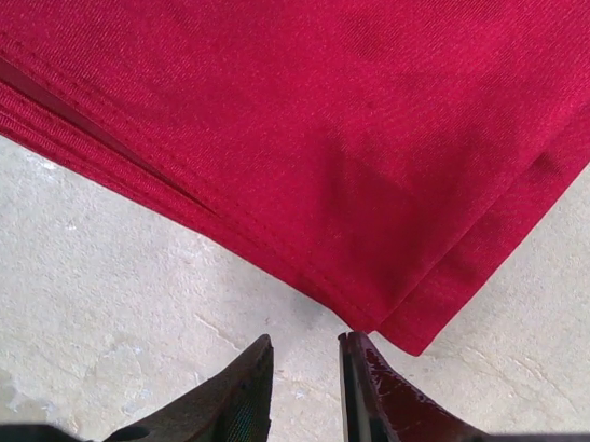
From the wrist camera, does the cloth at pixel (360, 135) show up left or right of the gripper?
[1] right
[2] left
[1]
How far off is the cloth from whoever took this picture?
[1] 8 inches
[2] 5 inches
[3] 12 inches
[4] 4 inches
[2]
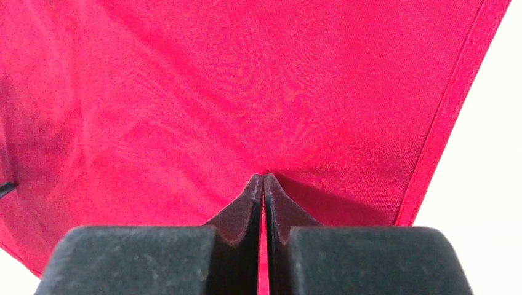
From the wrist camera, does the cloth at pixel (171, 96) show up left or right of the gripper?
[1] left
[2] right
[1]
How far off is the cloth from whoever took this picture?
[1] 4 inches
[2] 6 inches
[2]
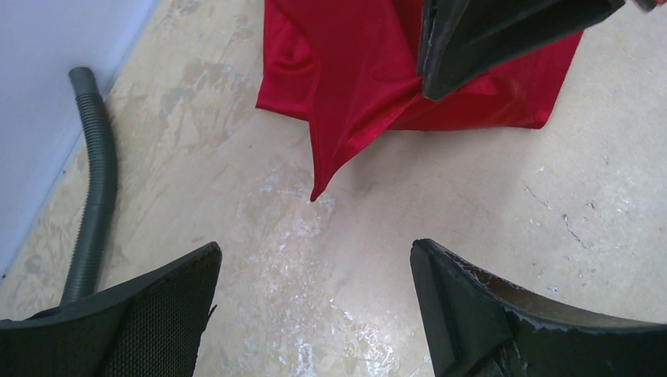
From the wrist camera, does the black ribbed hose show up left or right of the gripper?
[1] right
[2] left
[2]
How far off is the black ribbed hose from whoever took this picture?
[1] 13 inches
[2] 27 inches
[1]
